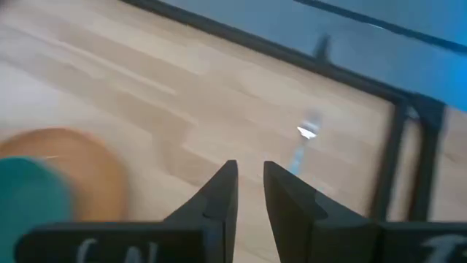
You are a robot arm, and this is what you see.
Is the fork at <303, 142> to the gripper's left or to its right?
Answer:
right
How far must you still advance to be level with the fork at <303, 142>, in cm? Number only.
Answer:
28.0
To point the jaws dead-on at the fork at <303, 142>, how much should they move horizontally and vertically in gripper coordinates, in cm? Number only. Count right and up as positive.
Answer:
[11.0, -10.4]
